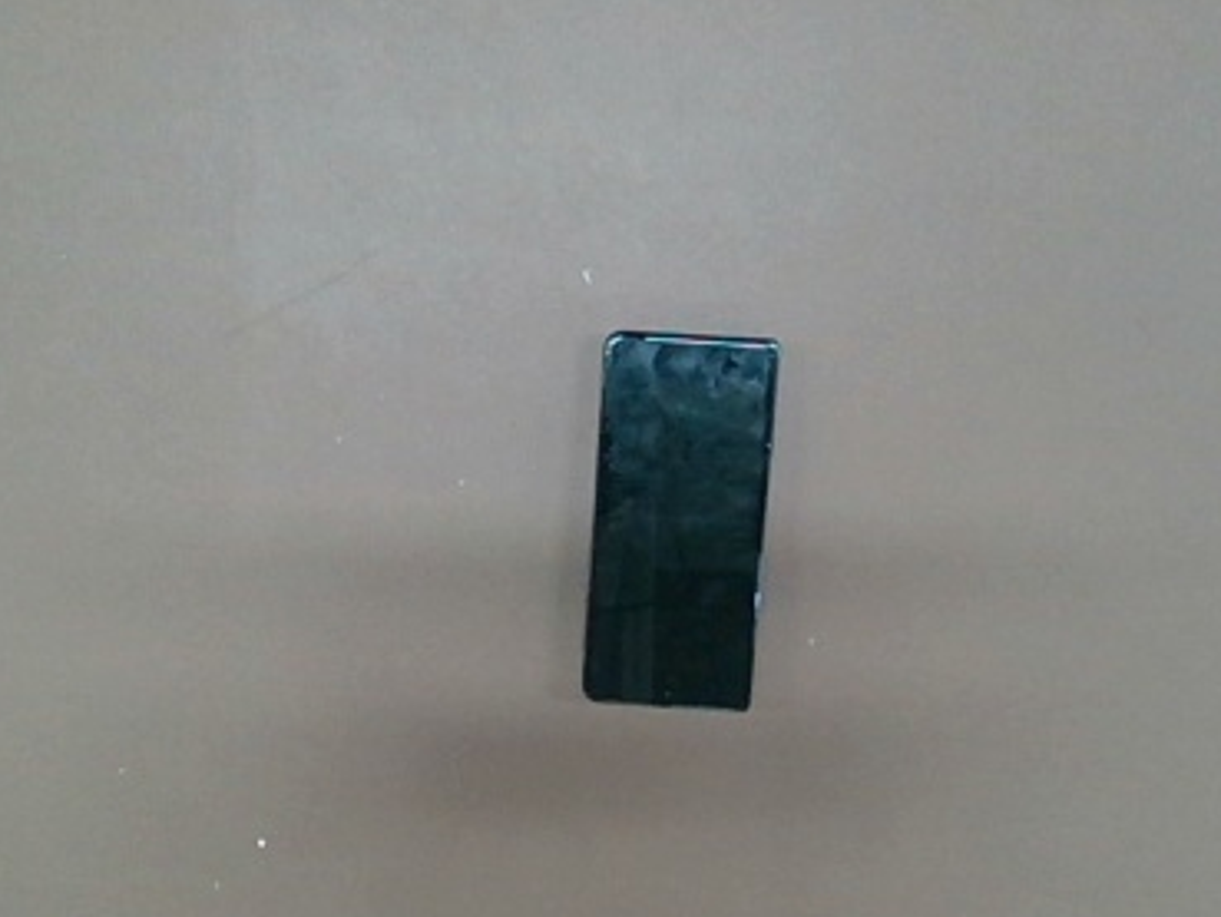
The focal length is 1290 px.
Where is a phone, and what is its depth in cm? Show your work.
Pixel: (686, 398)
Edge pixels: (669, 702), (692, 335)
Span in pixels = √((692 - 669)² + (702 - 335)²) = 368 px
True span ≈ 15.5 cm
Distance = focal length · true span / span in pixels = 1290 · 15.5 / 368 = 54.3 cm
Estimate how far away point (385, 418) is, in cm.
53.8
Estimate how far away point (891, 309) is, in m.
0.528
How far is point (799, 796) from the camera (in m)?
0.560
